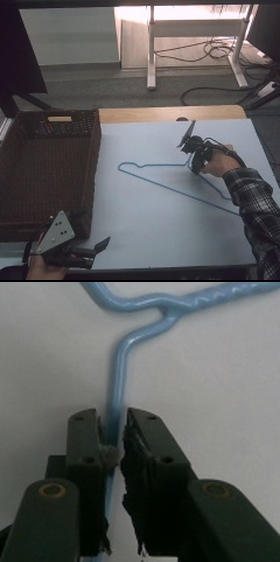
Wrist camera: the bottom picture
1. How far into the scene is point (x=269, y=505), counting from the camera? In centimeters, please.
13.0 centimeters or so.
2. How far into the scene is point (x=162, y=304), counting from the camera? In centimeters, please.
10.5 centimeters or so.
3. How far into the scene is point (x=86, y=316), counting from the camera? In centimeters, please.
10.2 centimeters or so.
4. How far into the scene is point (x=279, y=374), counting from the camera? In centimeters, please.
11.8 centimeters or so.
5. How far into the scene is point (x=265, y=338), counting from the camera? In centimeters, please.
11.5 centimeters or so.
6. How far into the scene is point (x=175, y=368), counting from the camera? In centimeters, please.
11.1 centimeters or so.
